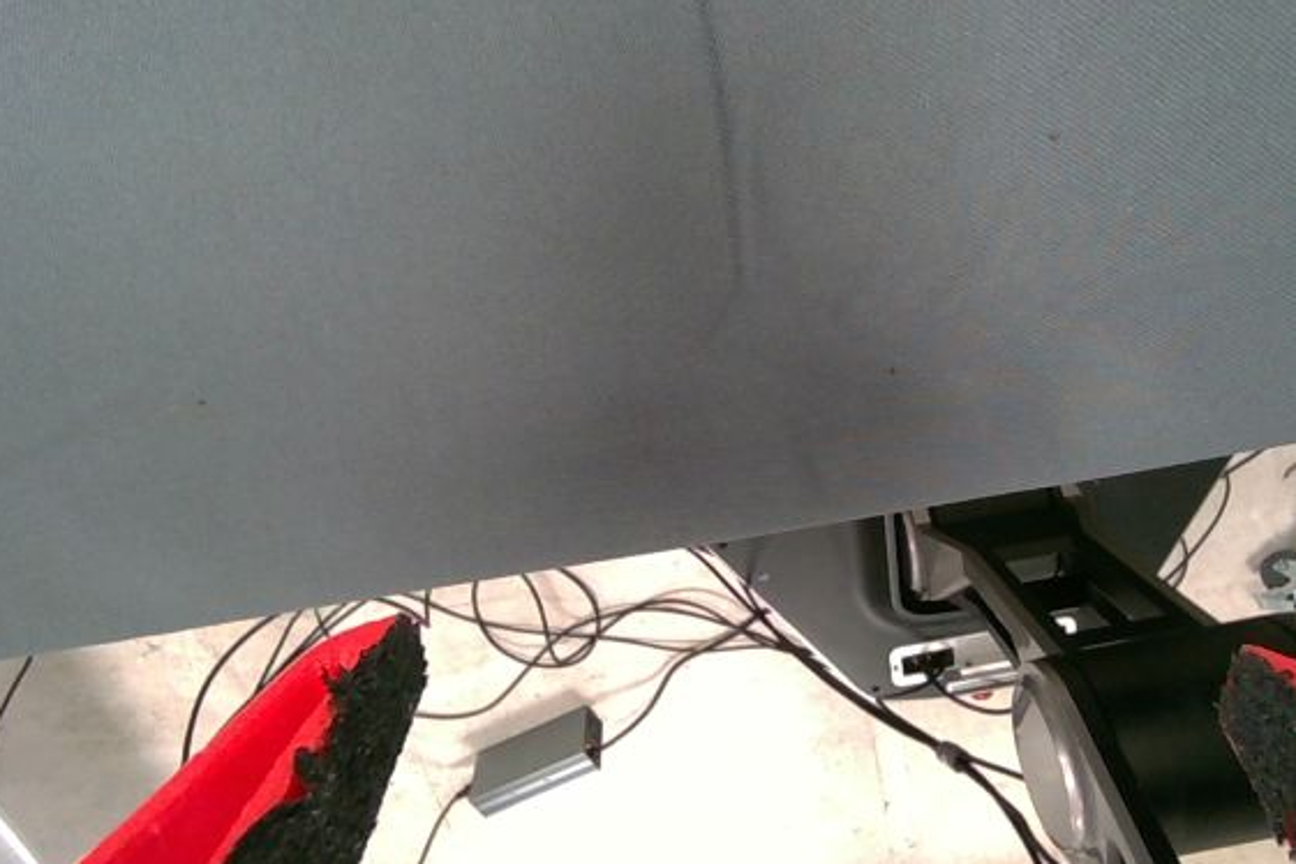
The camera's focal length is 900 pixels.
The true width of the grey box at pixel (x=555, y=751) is 0.09 m.
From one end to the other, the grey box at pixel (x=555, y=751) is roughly 0.22 m.
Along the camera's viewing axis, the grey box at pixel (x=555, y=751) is 1.39 m out.
